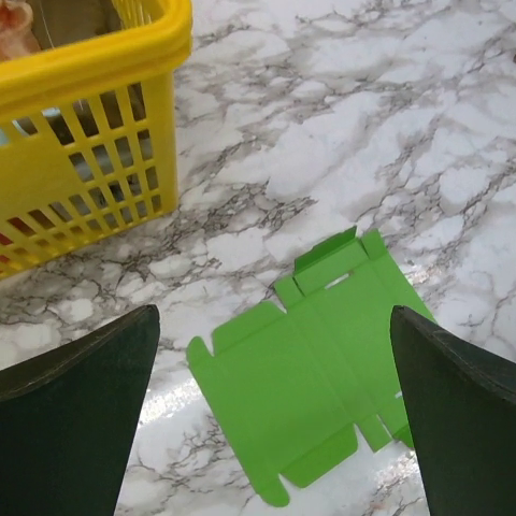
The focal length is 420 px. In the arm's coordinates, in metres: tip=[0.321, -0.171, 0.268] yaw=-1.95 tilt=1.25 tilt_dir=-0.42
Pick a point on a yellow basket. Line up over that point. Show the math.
Yellow basket: at (31, 199)
Going straight down, the gripper lands at: (255, 383)
Offset right in the image ~ -0.161 m
Offset up in the image ~ 0.109 m
Image right, in the arm's axes = (cos(yaw), sin(yaw)) = (cos(-1.95), sin(-1.95)) = (-0.370, -0.929)
Image up, in the arm's axes = (-sin(yaw), cos(yaw)) = (0.929, -0.370)
Move = offset right * image right + offset up * image up = -0.161 * (-0.370, -0.929) + 0.109 * (0.929, -0.370) = (0.161, 0.109) m
New position = tip + move = (0.321, -0.171) + (0.161, 0.109) = (0.482, -0.062) m
Length of the move = sqrt(0.161**2 + 0.109**2) = 0.194 m
Lined up before the move (within 0.02 m)? 0.194 >= 0.02, so no
